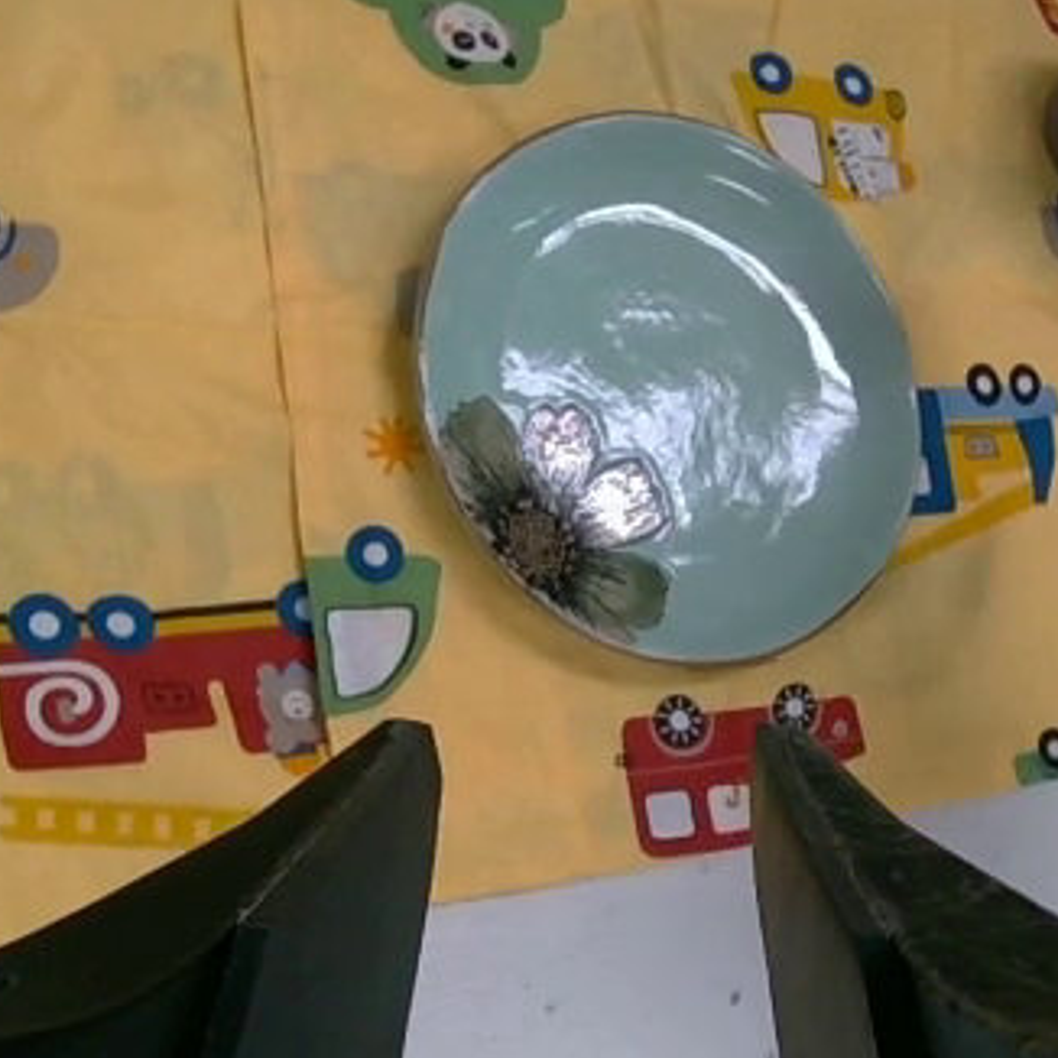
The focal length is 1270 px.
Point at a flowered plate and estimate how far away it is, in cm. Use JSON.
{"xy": [666, 371], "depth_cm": 45.5}
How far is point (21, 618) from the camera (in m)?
0.358
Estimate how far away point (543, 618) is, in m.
0.428
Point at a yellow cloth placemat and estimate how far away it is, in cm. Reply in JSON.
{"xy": [442, 4], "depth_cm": 43.8}
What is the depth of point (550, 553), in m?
0.421
